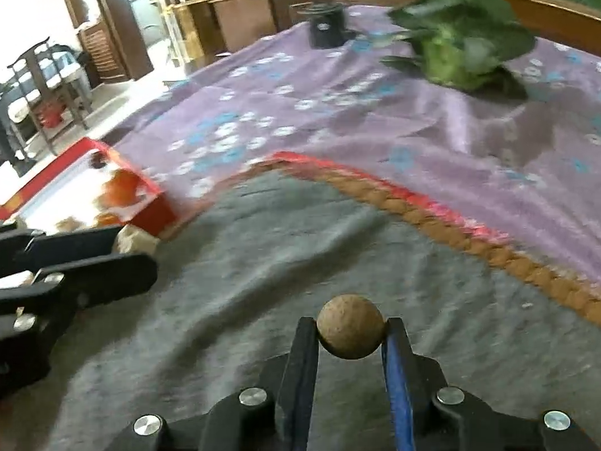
Prompt: How wide does the small brown round fruit at (351, 323) measure? Reply in plain English.
Response: Close to 22 millimetres.

Prompt: What depth would a depth sensor at the camera report for the small brown round fruit at (351, 323)? Reply in plain English.
Response: Roughly 110 millimetres from the viewpoint.

